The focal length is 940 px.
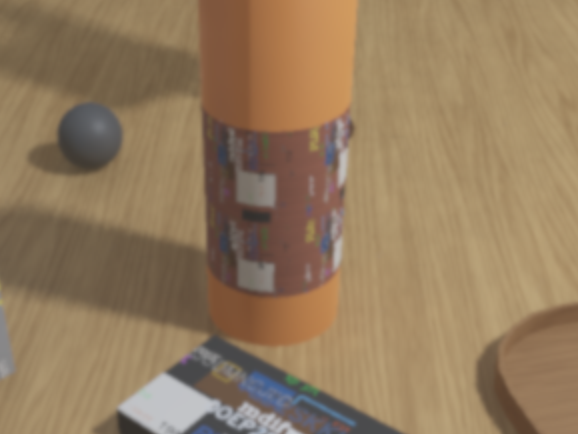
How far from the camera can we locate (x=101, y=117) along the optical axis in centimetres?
78.1

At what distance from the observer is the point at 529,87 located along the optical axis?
3.135 ft

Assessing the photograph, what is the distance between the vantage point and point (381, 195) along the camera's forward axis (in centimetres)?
77.9

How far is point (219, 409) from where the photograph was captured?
1.735 ft

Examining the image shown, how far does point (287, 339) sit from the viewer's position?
2.004 ft
